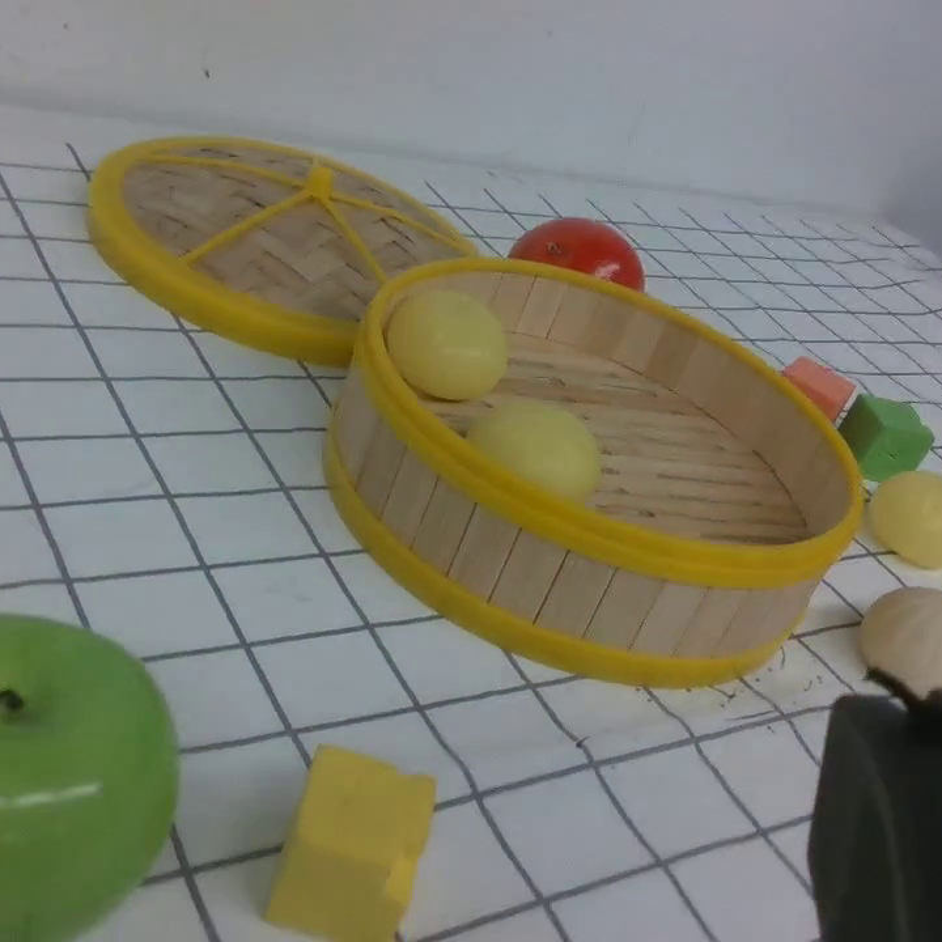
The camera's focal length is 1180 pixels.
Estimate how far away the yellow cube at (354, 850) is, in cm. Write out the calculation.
Physical size ~ 3.4 cm
Opposite edges: (291, 831), (415, 869)
Apparent size = sqrt((415 - 291)**2 + (869 - 831)**2) = 130 px
Depth = focal length * physical size / apparent size = 1180 * 3.4 / 130 = 30.9 cm
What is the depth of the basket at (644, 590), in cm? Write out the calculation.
Physical size ~ 19.7 cm
Opposite edges: (346, 380), (824, 571)
Apparent size = sqrt((824 - 346)**2 + (571 - 380)**2) = 515 px
Depth = focal length * physical size / apparent size = 1180 * 19.7 / 515 = 45.1 cm
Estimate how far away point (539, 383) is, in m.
0.576
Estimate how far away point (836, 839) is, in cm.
10.9
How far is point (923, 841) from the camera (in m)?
0.090
